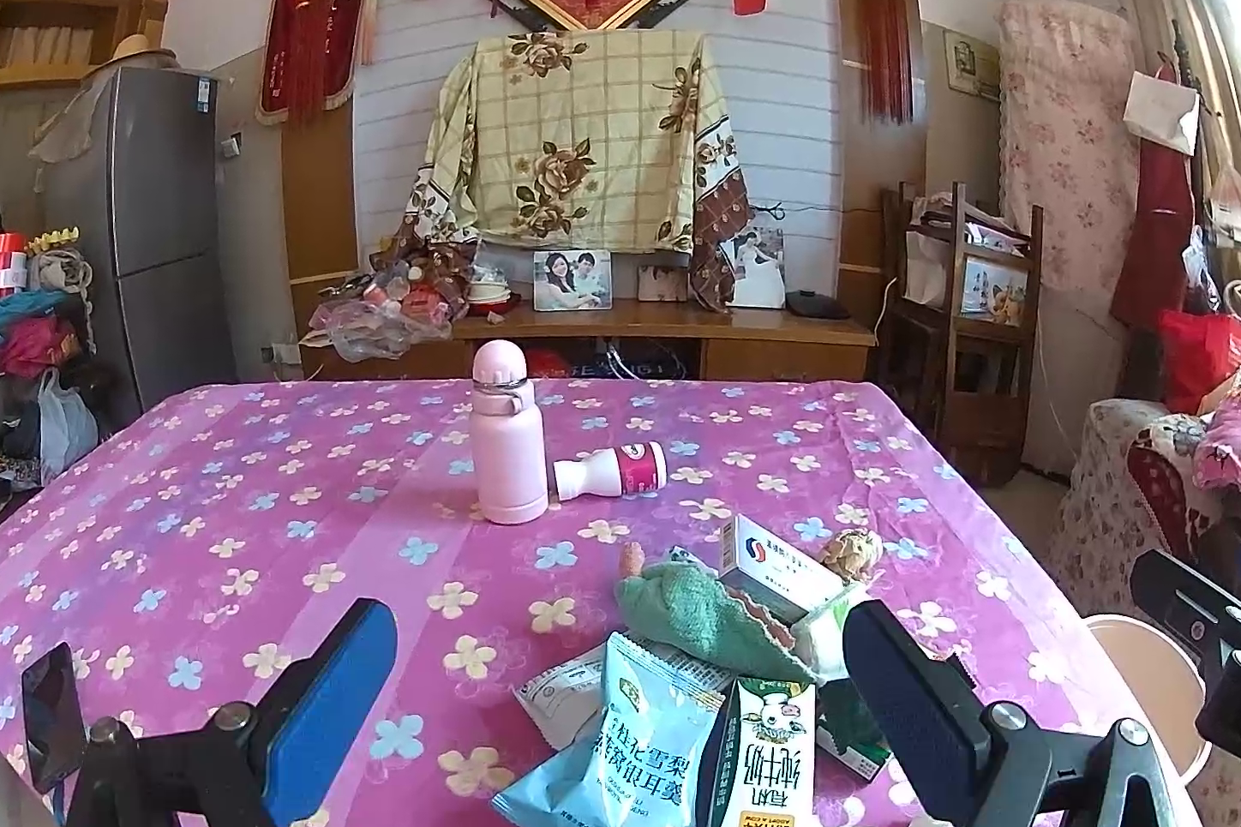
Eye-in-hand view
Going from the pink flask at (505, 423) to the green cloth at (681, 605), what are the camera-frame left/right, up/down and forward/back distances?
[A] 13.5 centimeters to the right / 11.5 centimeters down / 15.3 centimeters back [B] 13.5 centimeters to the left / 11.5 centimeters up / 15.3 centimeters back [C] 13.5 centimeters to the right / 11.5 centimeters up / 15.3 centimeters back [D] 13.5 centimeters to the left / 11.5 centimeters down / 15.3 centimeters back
A
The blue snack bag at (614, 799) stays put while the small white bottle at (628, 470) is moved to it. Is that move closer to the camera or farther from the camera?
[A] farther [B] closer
B
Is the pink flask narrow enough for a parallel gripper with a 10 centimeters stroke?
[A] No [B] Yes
B
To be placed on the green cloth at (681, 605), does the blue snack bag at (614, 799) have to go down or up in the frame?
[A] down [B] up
B
